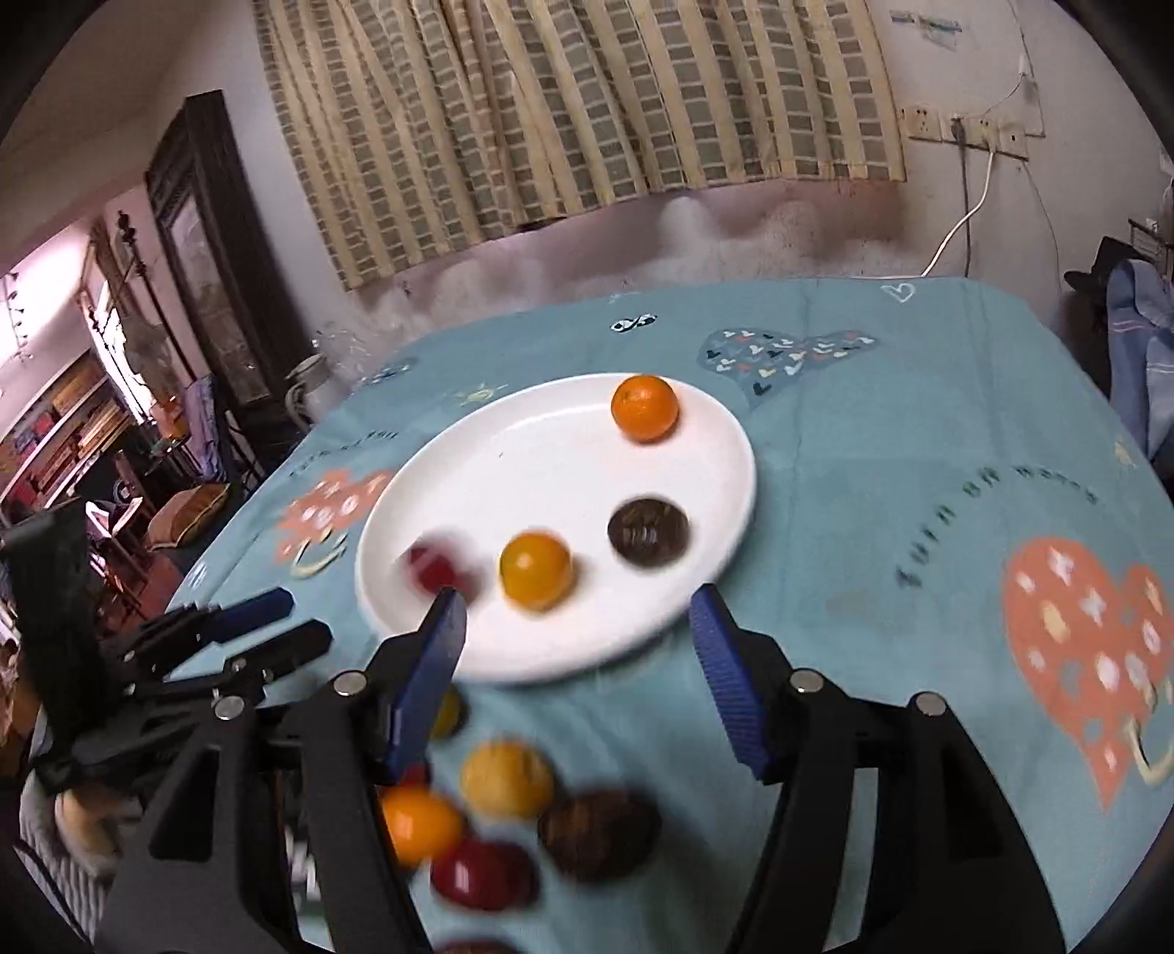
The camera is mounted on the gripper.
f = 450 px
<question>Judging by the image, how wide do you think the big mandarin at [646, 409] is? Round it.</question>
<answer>5 centimeters</answer>
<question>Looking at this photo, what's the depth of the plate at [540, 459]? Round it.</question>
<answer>34 centimeters</answer>
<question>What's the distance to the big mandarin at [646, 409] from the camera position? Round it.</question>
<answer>30 centimeters</answer>
